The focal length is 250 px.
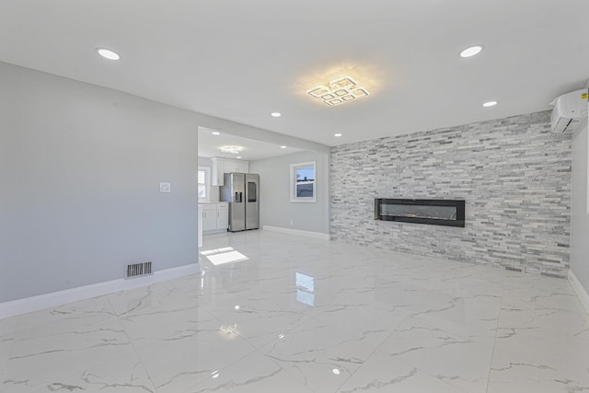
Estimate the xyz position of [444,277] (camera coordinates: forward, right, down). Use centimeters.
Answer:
(347, 206, 111)

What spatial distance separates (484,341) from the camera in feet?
6.33

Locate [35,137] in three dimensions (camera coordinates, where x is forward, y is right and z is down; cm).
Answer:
(247, -252, -57)

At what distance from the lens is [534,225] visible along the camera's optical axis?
3.62 metres

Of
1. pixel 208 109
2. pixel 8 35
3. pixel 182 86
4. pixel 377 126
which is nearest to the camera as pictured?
pixel 8 35

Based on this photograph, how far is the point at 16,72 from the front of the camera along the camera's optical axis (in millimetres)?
2365

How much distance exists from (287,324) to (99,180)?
8.38ft

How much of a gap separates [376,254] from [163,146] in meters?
4.01

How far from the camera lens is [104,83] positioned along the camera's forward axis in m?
2.74

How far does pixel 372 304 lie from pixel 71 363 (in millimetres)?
2463

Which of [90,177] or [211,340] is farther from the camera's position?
[90,177]

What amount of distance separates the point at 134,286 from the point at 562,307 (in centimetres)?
464

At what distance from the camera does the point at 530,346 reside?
6.14 ft

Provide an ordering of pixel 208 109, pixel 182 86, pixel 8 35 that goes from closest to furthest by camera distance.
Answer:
pixel 8 35
pixel 182 86
pixel 208 109

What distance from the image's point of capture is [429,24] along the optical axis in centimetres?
176

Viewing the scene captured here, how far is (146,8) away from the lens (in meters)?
1.63

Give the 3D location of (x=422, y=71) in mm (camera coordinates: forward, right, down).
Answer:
(2418, 1224, -1193)

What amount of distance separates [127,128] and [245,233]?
16.0 ft

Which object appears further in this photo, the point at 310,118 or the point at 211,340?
the point at 310,118

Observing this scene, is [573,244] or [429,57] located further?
[573,244]

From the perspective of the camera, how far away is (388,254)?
4816 mm

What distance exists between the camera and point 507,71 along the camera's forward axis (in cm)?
241

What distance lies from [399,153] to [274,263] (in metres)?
3.21
